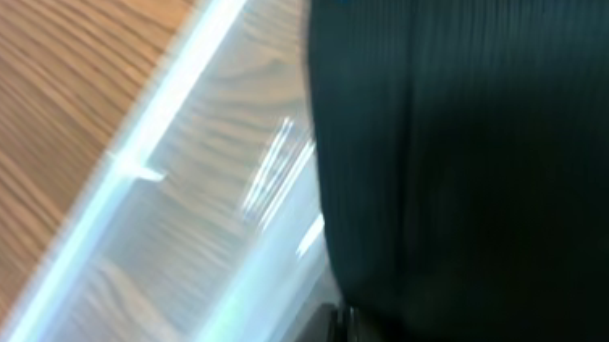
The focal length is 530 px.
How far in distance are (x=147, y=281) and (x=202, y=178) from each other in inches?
2.08

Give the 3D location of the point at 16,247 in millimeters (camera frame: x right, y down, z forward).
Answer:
(-148, 39, 283)

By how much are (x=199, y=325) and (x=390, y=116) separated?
13.9 cm

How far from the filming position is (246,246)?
0.23 m

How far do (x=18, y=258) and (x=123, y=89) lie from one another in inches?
4.04

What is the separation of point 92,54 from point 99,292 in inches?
4.94

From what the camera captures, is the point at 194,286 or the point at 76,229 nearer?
the point at 194,286

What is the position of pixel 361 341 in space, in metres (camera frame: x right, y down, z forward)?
(0.008, 0.025, 0.077)

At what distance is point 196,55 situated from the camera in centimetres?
25.8

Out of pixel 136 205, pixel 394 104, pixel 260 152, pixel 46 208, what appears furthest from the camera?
pixel 46 208

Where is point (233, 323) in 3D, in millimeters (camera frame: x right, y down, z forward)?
(-29, 63, 223)

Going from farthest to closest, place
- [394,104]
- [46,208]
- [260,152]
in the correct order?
[46,208] → [260,152] → [394,104]

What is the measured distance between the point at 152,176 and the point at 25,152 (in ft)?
0.29

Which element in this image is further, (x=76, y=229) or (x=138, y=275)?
(x=76, y=229)

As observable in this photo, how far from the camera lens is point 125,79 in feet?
0.90

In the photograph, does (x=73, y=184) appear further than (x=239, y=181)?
Yes

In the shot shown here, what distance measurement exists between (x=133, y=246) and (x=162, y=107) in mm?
67

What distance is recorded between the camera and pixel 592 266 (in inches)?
6.02

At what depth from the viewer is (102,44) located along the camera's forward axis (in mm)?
286

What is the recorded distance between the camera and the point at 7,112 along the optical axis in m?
0.31

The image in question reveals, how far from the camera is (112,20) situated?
0.29 meters

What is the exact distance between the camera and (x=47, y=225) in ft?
0.91

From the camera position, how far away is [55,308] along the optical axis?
0.869 ft
